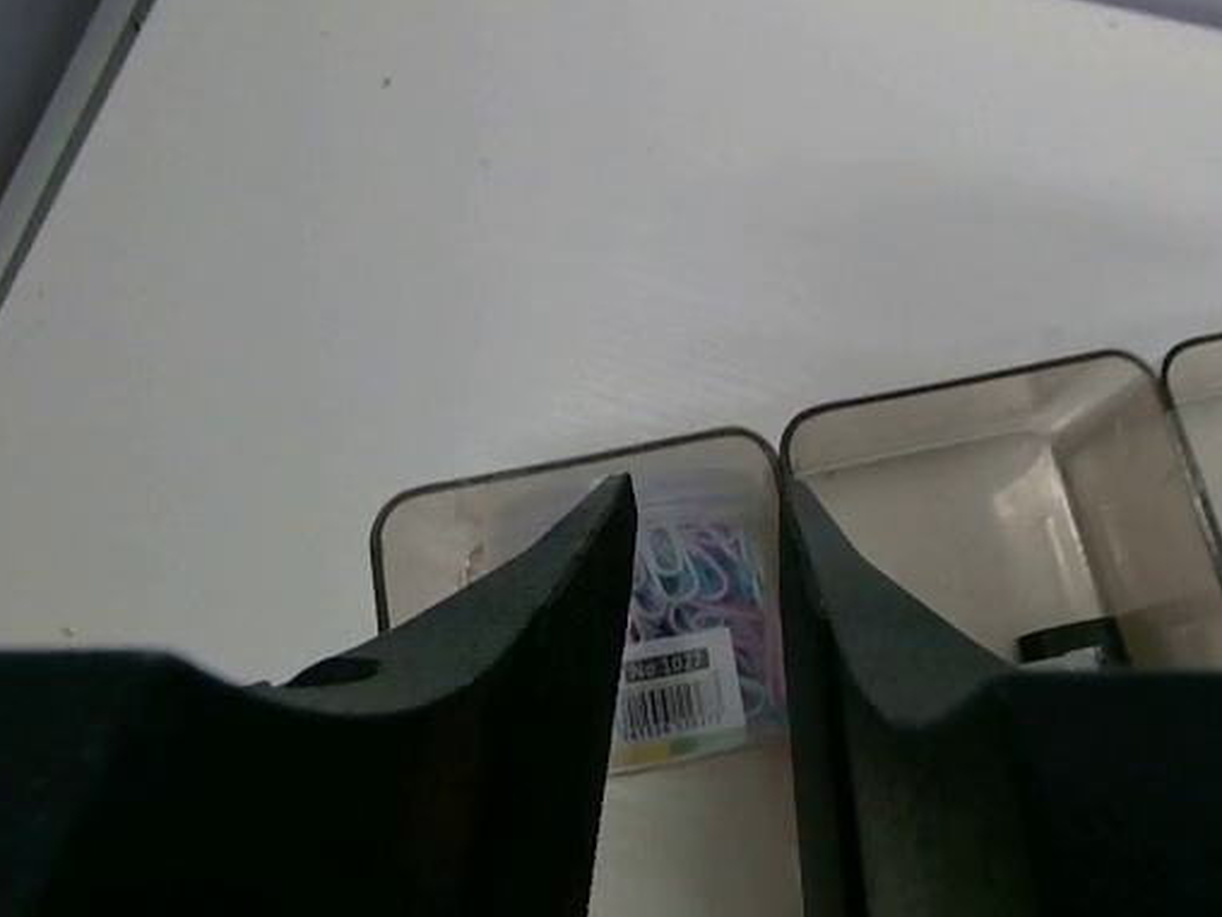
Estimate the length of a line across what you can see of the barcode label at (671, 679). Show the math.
Real size ≈ 1.7 cm
Opposite edges: (664, 638), (682, 738)
Size in the image = √((682 - 664)² + (738 - 638)²) = 102 px
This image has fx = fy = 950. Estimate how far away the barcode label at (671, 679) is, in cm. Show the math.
Distance = focal length × real size / size in the image = 950 × 1.7 / 102 = 15.8 cm
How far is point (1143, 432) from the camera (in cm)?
24.5
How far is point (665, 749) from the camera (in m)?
0.165
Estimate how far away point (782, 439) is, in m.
0.239
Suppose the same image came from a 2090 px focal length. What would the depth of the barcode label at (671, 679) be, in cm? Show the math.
Distance = focal length × real size / size in the image = 2090 × 1.7 / 102 = 34.8 cm
